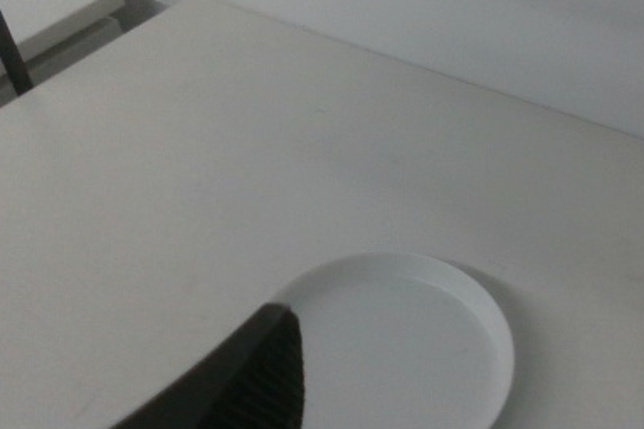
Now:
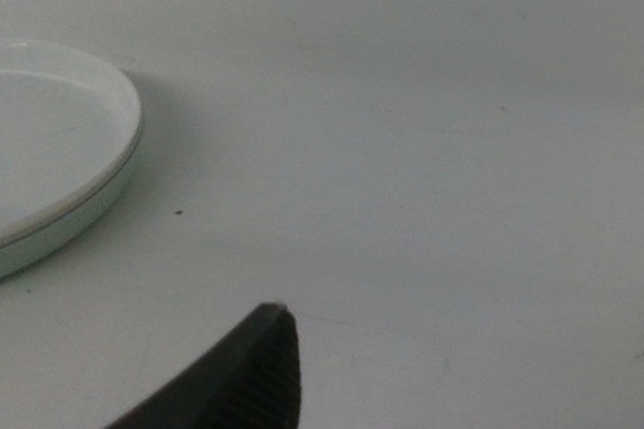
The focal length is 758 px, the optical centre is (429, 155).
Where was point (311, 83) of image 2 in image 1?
[631, 324]
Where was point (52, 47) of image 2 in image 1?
[444, 266]
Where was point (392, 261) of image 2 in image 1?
out of view
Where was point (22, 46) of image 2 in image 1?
[423, 258]
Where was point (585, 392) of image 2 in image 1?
out of view
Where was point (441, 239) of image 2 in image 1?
out of view
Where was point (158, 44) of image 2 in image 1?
[513, 250]
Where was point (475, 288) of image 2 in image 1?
out of view
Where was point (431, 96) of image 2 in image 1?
out of view
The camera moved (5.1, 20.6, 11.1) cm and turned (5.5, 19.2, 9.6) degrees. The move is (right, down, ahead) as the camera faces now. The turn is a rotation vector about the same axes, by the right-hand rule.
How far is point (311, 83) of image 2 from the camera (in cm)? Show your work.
Same point in image 1: (631, 324)
Lens distortion: small
With the camera's turn undone = (631, 324) rotated by (-5.5, -19.2, -9.6) degrees = (406, 380)
Shift in y = 380 − 83 = 297 px
Pixels from centre = 380 − 155 = 225 px
Depth = (focal length × move down − pixels from centre × move ahead) / shift = (758 × 20.6 − 225 × 11.1) / 297 = (15614.8 − 2497.5) / 297 = 13117.3 / 297 = 44.2 cm
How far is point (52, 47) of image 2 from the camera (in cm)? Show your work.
Same point in image 1: (444, 266)
Lens distortion: small
With the camera's turn undone = (444, 266) rotated by (-5.5, -19.2, -9.6) degrees = (207, 367)
Shift in y = 367 − 47 = 320 px
Pixels from centre = 367 − 155 = 212 px
Depth = (focal length × move down − pixels from centre × move ahead) / shift = (758 × 20.6 − 212 × 11.1) / 320 = (15614.8 − 2353.2) / 320 = 13261.6 / 320 = 41.4 cm
